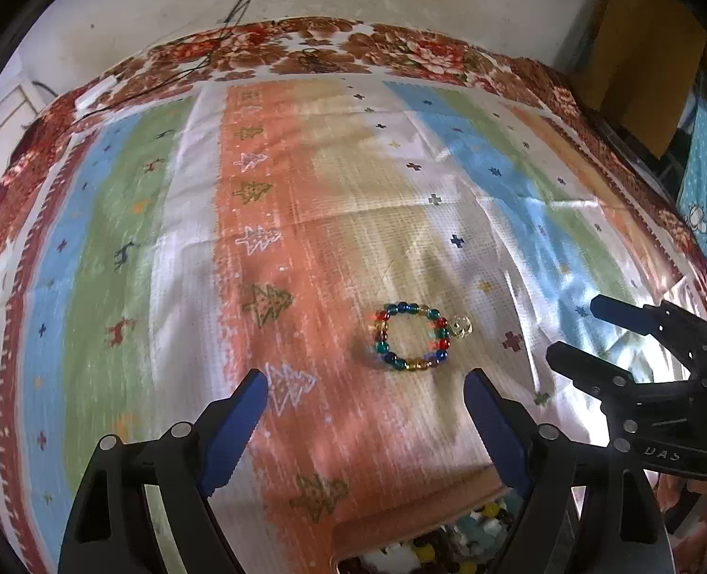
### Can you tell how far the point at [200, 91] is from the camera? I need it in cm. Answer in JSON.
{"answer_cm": 41.0}

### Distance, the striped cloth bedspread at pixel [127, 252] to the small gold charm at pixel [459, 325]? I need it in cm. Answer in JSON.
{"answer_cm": 32.6}

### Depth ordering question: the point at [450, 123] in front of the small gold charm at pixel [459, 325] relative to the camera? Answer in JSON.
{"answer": false}

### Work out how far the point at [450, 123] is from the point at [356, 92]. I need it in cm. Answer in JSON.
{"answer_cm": 17.8}

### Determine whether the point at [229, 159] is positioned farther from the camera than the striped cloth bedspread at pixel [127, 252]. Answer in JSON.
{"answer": true}

